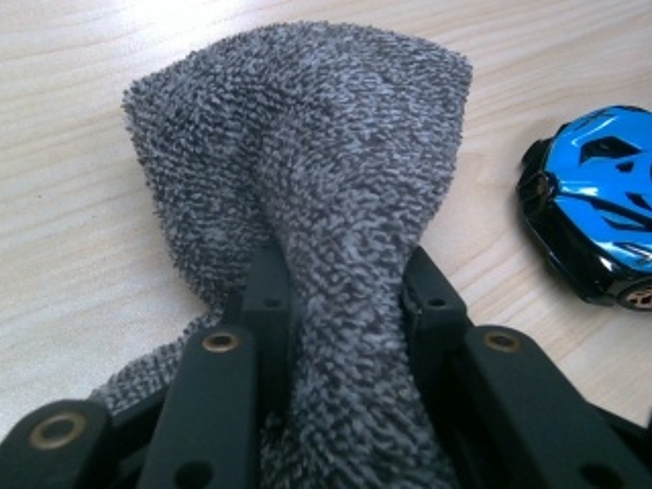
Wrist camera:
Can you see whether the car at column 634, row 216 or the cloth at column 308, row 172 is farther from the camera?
The car.
